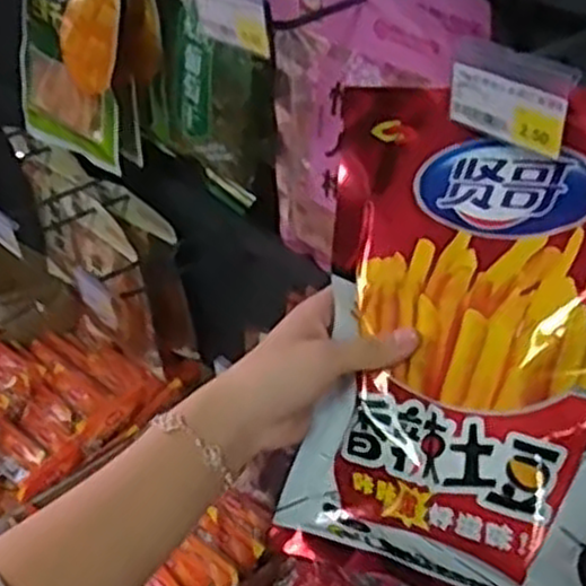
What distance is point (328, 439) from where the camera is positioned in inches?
19.08

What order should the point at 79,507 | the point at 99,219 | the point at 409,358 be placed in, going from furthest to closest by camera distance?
the point at 99,219
the point at 409,358
the point at 79,507

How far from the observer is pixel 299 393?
440 millimetres

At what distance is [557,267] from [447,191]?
0.240 feet

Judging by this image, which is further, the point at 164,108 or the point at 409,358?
the point at 164,108

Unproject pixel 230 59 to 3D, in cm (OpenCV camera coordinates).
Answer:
(-5.5, -19.8, 74.4)

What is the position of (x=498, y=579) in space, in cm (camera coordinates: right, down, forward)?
(10.1, 14.3, 42.0)

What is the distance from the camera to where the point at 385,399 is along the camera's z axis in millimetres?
454

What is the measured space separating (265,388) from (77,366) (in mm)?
739

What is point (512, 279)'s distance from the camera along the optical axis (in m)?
0.433

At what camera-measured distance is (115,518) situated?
396 millimetres

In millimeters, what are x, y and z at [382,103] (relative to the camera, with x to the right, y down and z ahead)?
(47, -102, 480)

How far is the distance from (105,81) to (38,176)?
0.320 meters

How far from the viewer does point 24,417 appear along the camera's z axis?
108.9 cm

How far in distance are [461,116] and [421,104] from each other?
3.5 centimetres

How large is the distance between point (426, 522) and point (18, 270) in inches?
41.34

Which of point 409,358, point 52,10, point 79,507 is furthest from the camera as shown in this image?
point 52,10

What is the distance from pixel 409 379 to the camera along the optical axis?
447 millimetres

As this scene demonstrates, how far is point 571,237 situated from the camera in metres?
0.426

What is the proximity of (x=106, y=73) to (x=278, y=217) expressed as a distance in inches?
8.83

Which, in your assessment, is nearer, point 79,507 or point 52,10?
point 79,507

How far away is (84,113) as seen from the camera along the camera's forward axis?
85.3 centimetres
